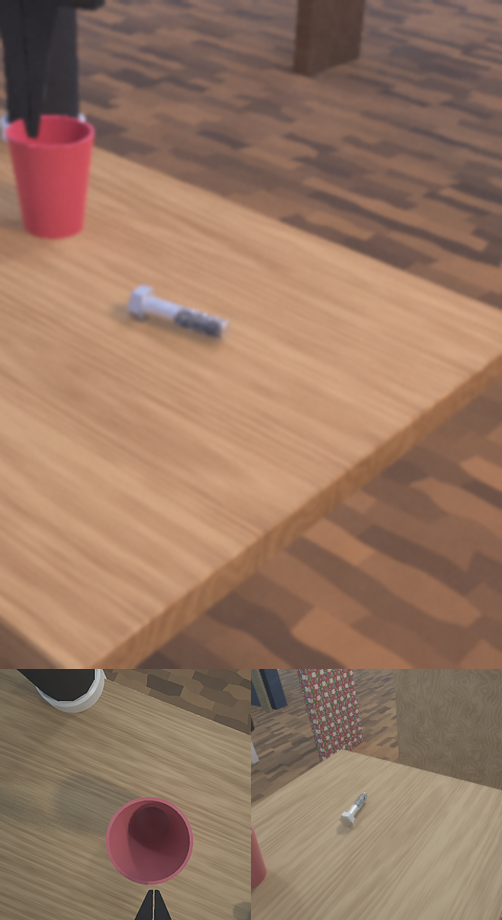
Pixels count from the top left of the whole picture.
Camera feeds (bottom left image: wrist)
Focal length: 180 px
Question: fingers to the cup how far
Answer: 9.9 centimetres.

